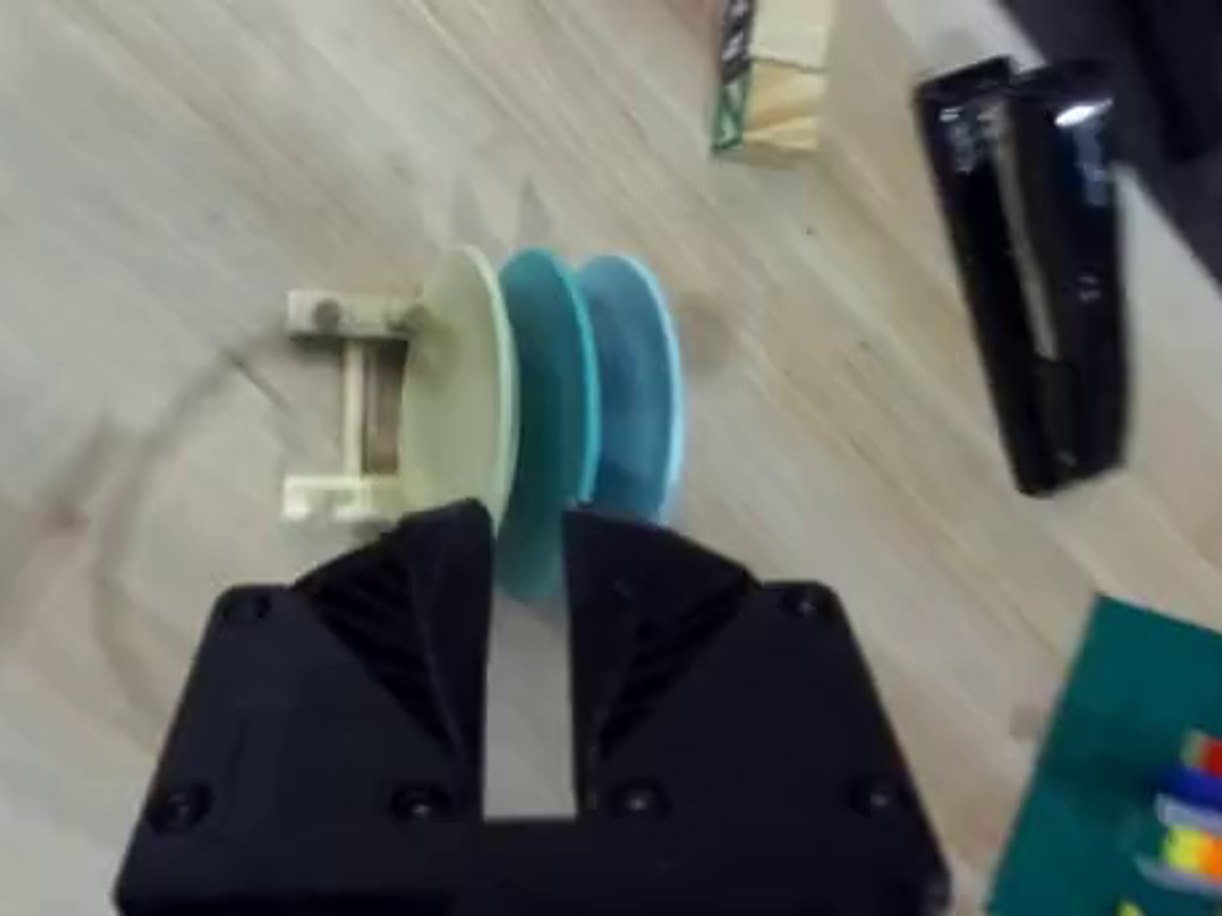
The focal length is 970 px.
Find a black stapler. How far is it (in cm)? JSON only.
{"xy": [1015, 123], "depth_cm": 35.9}
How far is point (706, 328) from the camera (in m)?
0.39
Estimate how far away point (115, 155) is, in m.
0.34
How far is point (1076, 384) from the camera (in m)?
0.39
